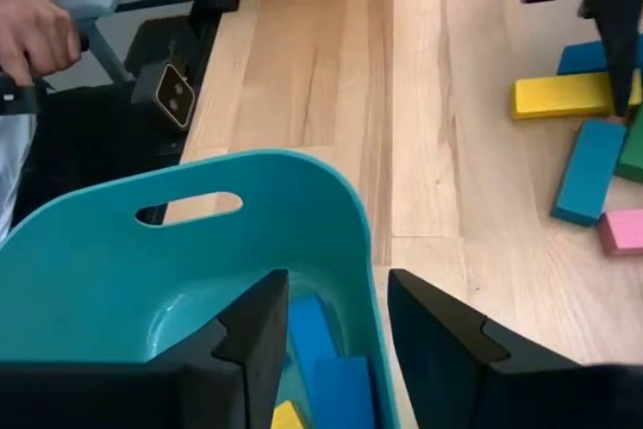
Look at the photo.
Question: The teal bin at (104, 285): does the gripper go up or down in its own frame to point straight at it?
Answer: down

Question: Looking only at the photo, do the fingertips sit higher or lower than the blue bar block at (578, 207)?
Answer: lower

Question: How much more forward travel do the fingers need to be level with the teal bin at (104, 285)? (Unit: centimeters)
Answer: 10.7 cm

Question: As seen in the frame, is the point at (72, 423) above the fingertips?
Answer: no

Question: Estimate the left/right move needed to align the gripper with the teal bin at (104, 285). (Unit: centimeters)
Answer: left by 13.0 cm

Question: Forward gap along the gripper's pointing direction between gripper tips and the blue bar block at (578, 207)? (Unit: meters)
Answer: 0.127 m

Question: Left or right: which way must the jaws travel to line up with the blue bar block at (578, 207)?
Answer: right

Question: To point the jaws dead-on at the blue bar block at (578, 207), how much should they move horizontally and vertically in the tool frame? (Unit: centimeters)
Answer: right by 16.0 cm, down by 2.2 cm

